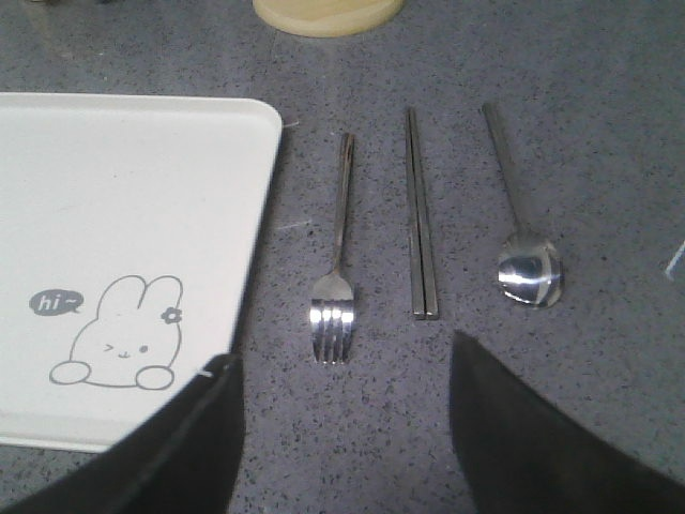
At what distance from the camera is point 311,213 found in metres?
0.349

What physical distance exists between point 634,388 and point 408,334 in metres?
0.114

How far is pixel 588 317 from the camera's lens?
29.2cm

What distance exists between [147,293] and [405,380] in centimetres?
15.8

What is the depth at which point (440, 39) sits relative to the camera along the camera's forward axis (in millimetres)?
471

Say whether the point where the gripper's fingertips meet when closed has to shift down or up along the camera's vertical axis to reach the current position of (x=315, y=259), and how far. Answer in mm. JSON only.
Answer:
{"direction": "up", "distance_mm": 23}

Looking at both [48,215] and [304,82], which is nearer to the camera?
[48,215]

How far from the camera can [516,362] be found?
0.278m

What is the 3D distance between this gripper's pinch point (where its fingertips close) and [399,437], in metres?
0.155

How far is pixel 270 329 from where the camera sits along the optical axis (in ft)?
0.971

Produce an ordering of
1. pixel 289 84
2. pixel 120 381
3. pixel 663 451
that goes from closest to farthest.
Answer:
pixel 663 451, pixel 120 381, pixel 289 84

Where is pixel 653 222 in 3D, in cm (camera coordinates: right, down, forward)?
(19.6, -1.4, 33.1)

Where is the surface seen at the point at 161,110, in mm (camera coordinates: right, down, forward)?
(-139, -105, 415)

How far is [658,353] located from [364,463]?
16.4 centimetres

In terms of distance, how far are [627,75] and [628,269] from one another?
19.8cm

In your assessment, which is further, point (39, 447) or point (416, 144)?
point (416, 144)

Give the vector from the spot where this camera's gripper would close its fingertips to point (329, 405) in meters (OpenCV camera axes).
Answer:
(-0.008, 0.050, 0.151)

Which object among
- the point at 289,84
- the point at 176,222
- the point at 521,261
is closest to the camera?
the point at 521,261

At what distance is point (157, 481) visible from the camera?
69 mm

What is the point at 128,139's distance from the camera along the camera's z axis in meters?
0.399

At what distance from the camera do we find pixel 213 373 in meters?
0.101

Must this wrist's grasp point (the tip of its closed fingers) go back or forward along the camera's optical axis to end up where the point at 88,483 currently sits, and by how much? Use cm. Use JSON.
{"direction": "back", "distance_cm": 4.8}

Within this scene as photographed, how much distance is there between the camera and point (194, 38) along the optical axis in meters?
0.488

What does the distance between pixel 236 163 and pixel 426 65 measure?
0.613ft

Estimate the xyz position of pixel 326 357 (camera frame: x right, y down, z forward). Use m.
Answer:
(-0.007, 0.061, 0.284)

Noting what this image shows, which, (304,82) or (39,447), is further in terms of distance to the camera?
(304,82)

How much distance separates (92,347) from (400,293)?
0.572ft
